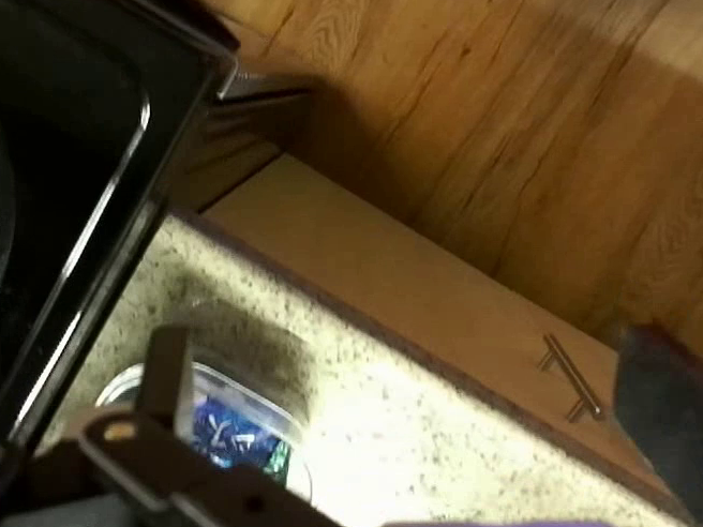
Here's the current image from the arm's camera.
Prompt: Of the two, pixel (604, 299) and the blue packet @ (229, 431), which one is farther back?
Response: pixel (604, 299)

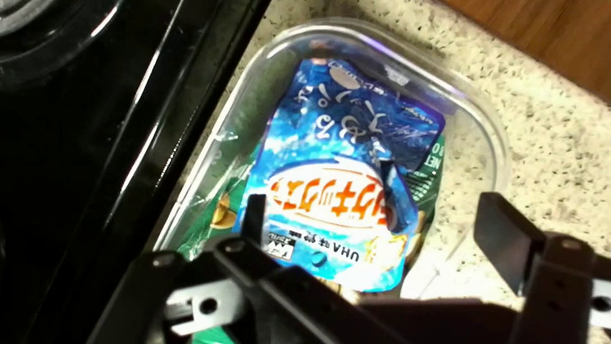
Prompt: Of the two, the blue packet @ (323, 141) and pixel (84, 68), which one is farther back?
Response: pixel (84, 68)

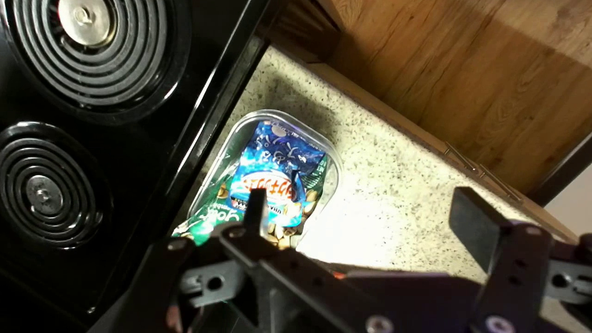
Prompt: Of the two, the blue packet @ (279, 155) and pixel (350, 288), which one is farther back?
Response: the blue packet @ (279, 155)

